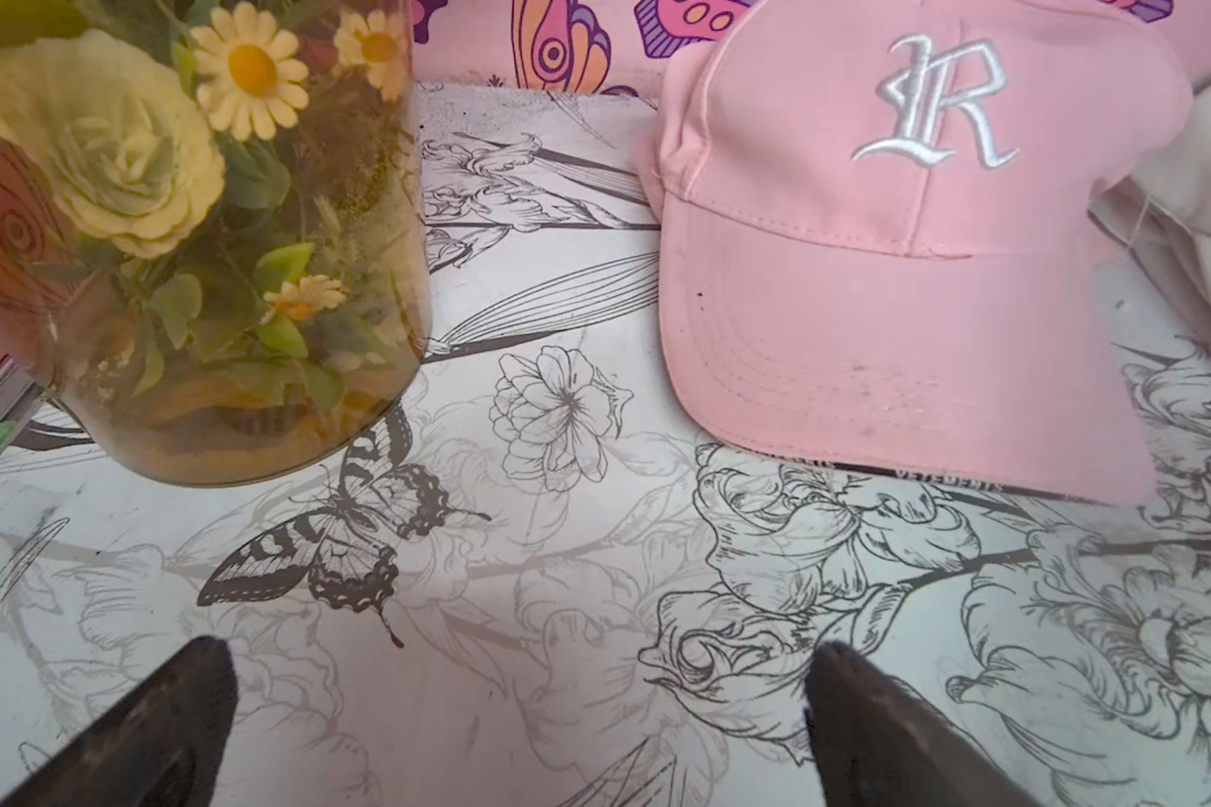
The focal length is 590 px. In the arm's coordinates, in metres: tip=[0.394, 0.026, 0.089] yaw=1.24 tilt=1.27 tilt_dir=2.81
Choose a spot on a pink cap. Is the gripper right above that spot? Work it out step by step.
Pink cap: pixel (902, 127)
Going straight down, the gripper lands at: (521, 787)
Offset right in the image ≈ 0.127 m
Offset up in the image ≈ 0.154 m
Image right, in the arm's axes = (cos(yaw), sin(yaw)) = (cos(1.24), sin(1.24)) = (0.325, 0.946)
Image up, in the arm's axes = (-sin(yaw), cos(yaw)) = (-0.946, 0.325)
Move = offset right × image right + offset up × image up = 0.127 × (0.325, 0.946) + 0.154 × (-0.946, 0.325) = (-0.104, 0.170) m
Target = tip + move = (0.394, 0.026) + (-0.104, 0.170) = (0.290, 0.196) m
Distance to move = √((-0.104)² + 0.170²) = 0.199 m
Lined up (within 0.02 m)? 0.199 ≥ 0.02, so no
